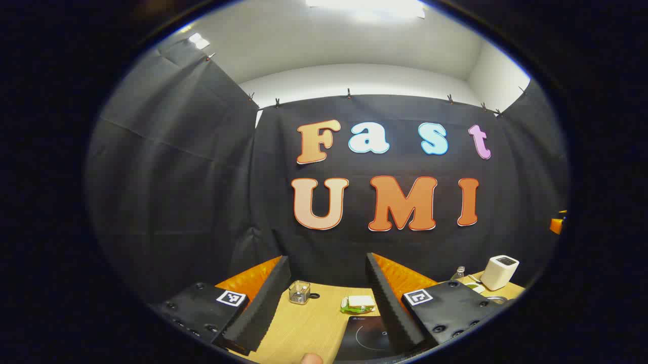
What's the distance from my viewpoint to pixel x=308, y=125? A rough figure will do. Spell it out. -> One thousand twenty millimetres.
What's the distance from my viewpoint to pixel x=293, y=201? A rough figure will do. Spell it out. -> Nine hundred thirteen millimetres.
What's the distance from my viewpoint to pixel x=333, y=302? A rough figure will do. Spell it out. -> Five hundred seven millimetres.
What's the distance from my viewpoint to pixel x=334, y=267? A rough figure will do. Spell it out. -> Seven hundred sixty millimetres.
